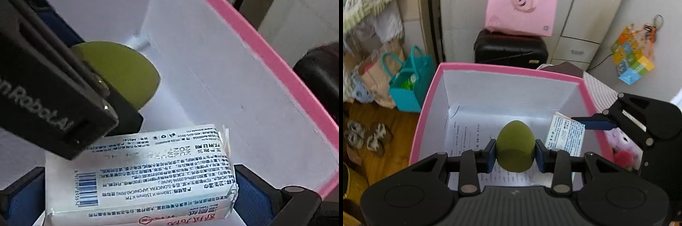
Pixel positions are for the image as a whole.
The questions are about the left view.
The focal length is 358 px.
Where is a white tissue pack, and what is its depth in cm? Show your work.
Position in the image: (140, 175)
Opposite edges: (45, 193), (234, 169)
Apparent span = √((234 − 45)² + (193 − 169)²) = 191 px
Actual span ≈ 6.9 cm
Depth = focal length × actual span / apparent span = 358 × 6.9 / 191 = 12.9 cm
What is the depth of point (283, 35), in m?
0.92
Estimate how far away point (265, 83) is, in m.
0.22
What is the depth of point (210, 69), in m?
0.26
